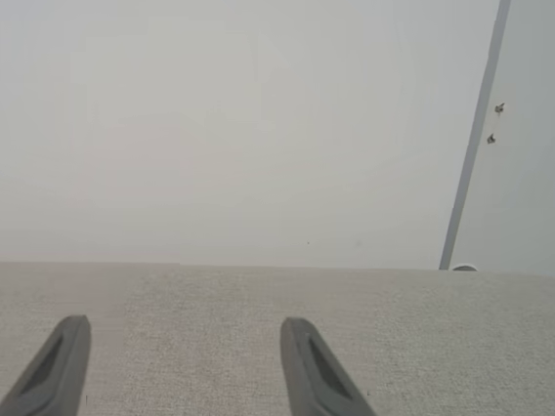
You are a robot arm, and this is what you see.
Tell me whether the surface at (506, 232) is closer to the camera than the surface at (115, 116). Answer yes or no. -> No
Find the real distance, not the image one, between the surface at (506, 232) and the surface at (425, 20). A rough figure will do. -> Roughly 299 mm
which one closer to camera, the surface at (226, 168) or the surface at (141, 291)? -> The surface at (141, 291)
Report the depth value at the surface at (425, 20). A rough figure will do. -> Roughly 585 mm
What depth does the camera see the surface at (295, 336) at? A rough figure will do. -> Roughly 99 mm
